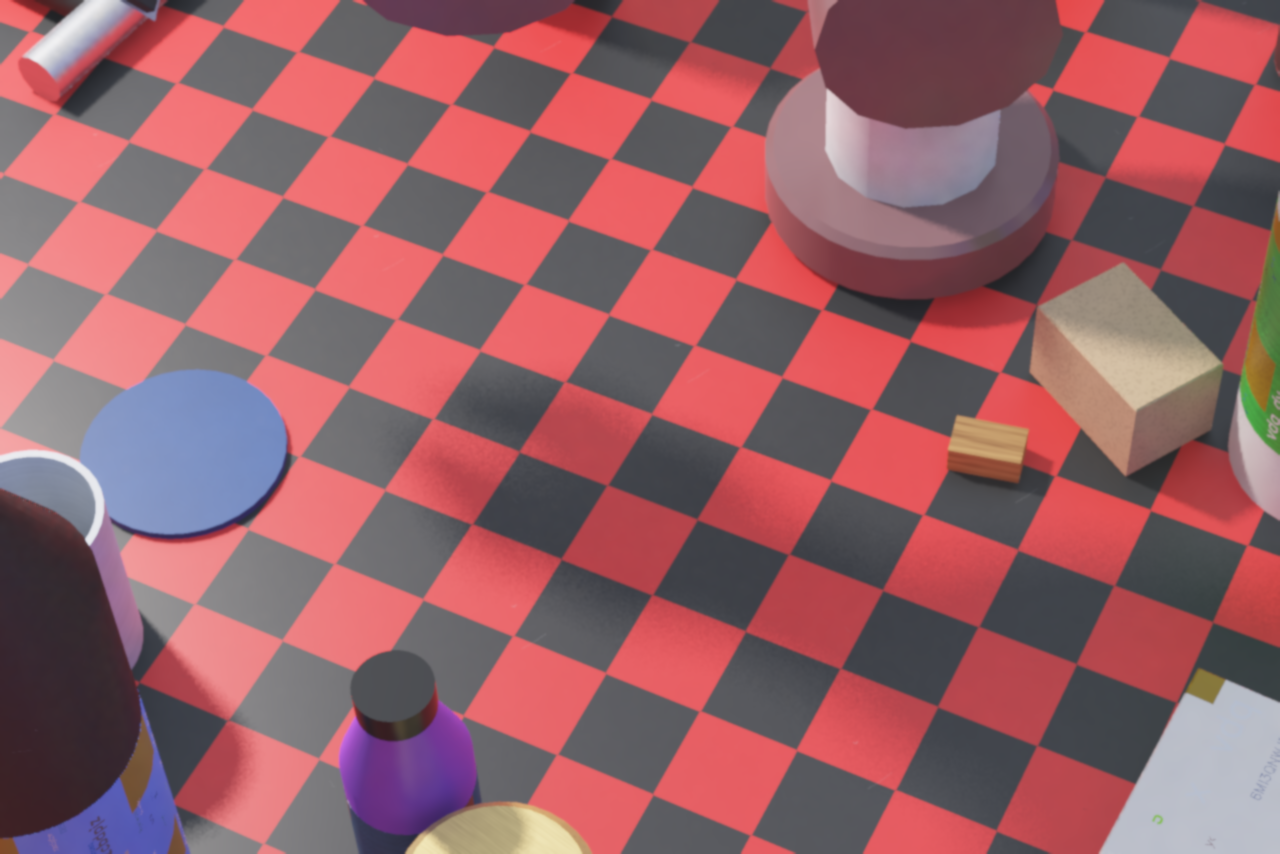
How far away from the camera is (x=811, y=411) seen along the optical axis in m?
1.269

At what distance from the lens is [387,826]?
1.036 meters

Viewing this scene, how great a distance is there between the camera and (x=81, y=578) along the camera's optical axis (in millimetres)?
931

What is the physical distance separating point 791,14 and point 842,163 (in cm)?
15.3

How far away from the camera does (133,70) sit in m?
1.416

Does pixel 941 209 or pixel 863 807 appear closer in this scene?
pixel 863 807

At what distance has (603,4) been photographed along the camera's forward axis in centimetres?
143.3

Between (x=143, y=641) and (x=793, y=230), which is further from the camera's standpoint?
(x=793, y=230)

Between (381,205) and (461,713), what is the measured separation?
0.947ft

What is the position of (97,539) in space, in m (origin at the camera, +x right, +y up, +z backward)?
(-0.215, -0.045, -1.130)

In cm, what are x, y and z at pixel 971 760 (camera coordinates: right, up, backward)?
(13.4, -13.5, -115.6)

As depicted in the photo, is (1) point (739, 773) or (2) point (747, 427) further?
(2) point (747, 427)

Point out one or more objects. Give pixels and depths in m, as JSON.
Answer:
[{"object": "block", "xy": [987, 449], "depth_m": 1.235}, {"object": "coaster", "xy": [185, 453], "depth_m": 1.262}]

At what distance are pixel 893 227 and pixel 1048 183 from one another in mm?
77

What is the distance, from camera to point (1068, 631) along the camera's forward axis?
119.2 cm

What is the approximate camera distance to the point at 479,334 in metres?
1.303

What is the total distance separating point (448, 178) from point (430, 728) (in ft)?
1.363

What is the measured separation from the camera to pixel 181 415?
1.275m
